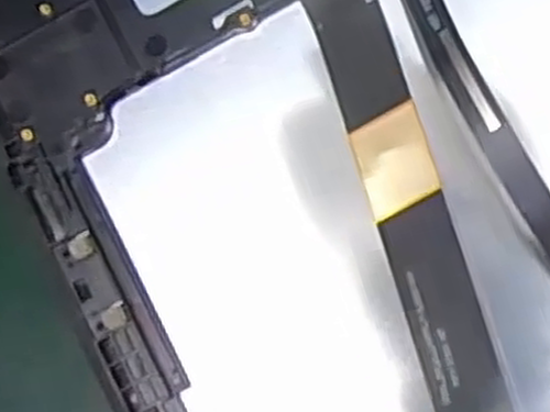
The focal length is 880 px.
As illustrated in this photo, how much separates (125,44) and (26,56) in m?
0.020

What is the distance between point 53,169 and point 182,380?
1.89 inches

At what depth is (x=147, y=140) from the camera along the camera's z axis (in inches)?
7.60

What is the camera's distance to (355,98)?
6.58 inches

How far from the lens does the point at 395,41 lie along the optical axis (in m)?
0.167

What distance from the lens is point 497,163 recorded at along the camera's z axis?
15.3cm

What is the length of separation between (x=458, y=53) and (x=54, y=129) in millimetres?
79

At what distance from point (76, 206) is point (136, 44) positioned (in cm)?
3.4

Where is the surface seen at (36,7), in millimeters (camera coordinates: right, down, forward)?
(-47, -40, 178)

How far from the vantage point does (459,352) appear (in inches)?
6.21

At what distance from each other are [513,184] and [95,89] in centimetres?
8.3

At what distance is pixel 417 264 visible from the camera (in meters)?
0.161

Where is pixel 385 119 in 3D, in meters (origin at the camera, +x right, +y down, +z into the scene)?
(0.021, -0.017, 0.166)

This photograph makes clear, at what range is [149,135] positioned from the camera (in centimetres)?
19.3

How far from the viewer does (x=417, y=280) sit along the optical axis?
0.527 ft

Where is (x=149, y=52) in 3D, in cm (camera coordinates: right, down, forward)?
(-2.5, -3.1, 17.7)

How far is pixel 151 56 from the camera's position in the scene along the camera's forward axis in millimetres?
176
